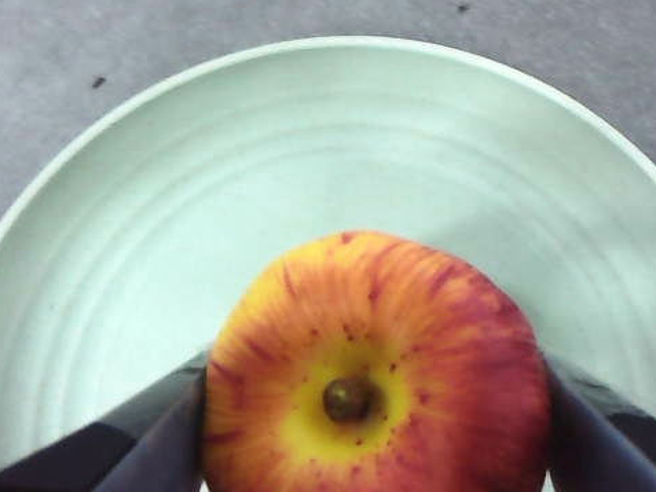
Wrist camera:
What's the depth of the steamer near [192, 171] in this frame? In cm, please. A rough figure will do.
not visible
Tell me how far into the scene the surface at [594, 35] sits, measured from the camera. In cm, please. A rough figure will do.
19
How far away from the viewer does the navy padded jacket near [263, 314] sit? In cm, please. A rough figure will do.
not in the image
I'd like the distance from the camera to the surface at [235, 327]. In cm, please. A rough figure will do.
12
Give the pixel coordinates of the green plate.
[341, 142]
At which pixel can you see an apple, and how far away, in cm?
[374, 401], 11cm
